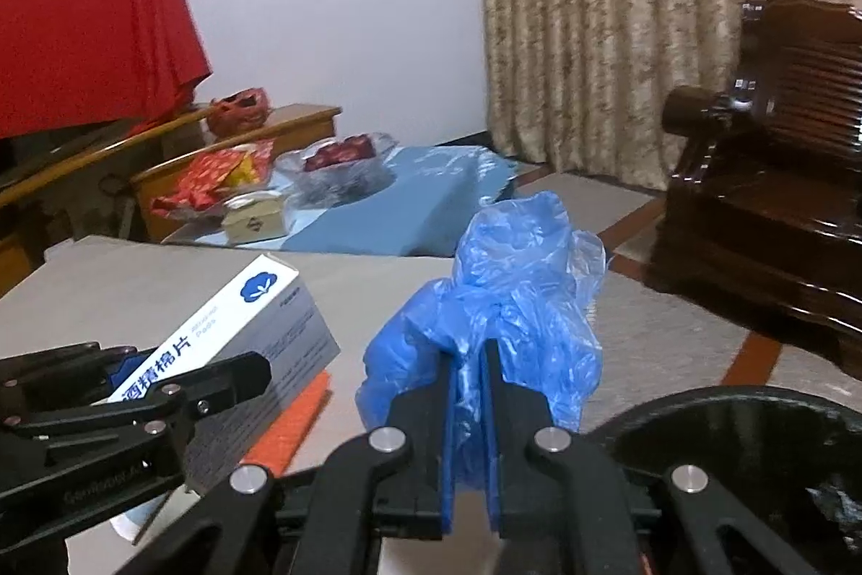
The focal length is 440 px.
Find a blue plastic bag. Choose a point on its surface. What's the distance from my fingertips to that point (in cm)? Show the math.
Where the fingertips would meet: pixel (471, 369), depth: about 12.9 cm
Blue plastic bag: pixel (523, 286), depth: about 14.1 cm
Forward = object depth - fingertip depth = 14.1 - 12.9 = 1.2 cm
Right of the fingertips: about 1.7 cm
Down from the fingertips: about -2.4 cm
Total distance = sqrt(forward^2 + right^2 + down^2) = sqrt(1.2^2 + 1.7^2 + (-2.4)^2) = 3.2 cm
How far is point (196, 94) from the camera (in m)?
1.51
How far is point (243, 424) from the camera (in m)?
0.16
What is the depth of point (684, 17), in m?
1.62
